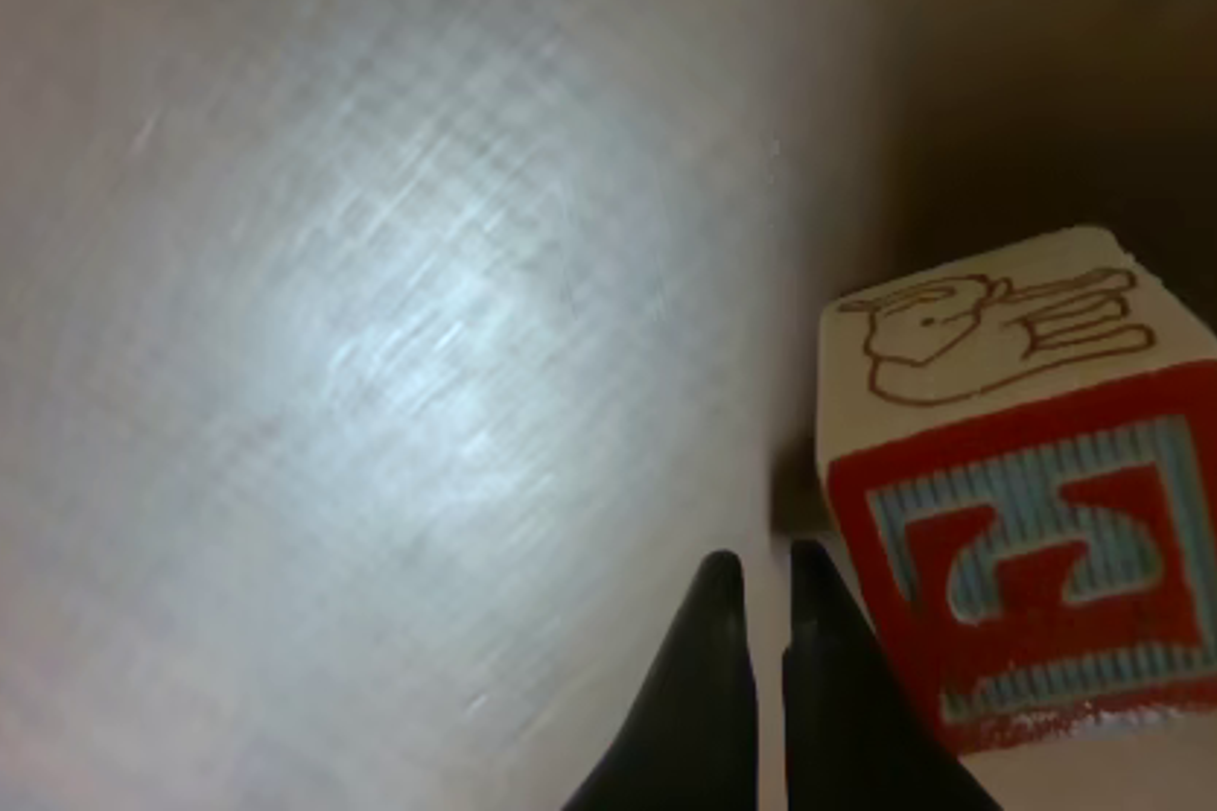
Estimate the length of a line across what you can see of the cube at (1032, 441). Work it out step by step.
Actual span ~ 4.1 cm
Opposite edges: (997, 252), (1085, 725)
Apparent span = sqrt((1085 - 997)**2 + (725 - 252)**2) = 481 px
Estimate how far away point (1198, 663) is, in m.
0.07
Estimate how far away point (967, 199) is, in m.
0.09
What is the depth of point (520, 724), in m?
0.12
